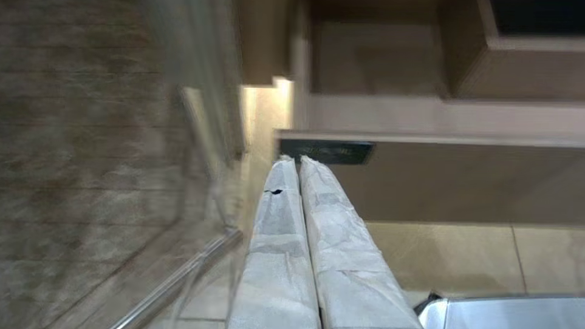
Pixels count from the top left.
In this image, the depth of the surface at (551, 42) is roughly 58.1 centimeters.
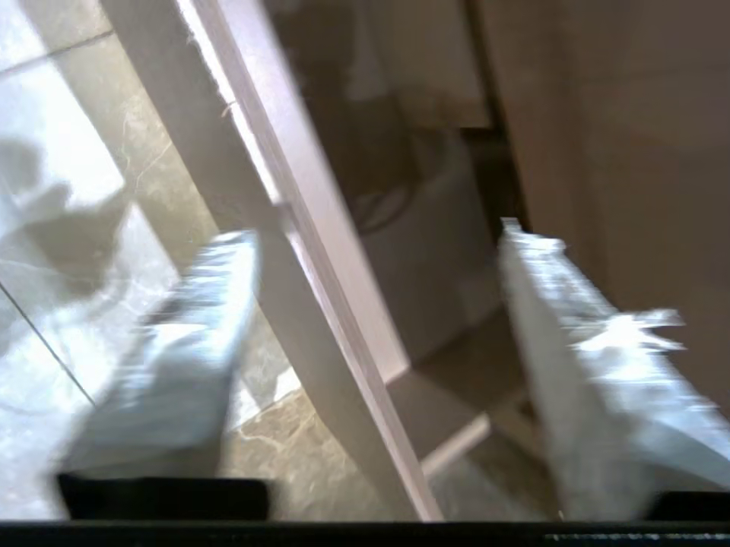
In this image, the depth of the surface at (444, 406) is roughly 48.7 centimeters.
